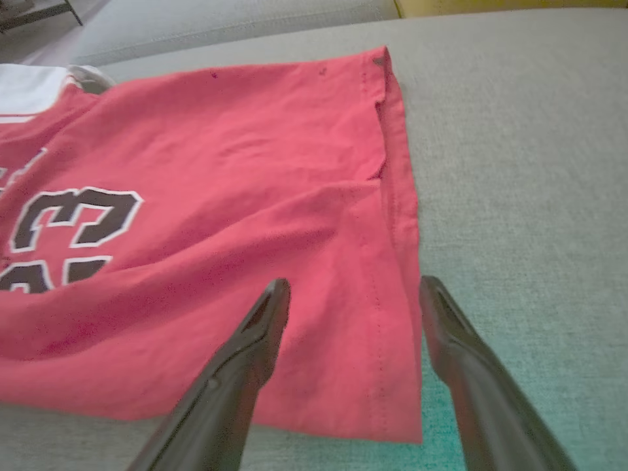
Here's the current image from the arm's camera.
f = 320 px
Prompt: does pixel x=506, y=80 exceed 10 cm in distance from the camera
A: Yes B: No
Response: A

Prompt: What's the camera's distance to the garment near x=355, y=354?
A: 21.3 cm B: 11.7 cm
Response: B

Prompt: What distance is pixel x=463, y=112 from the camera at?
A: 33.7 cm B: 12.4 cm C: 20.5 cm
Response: C

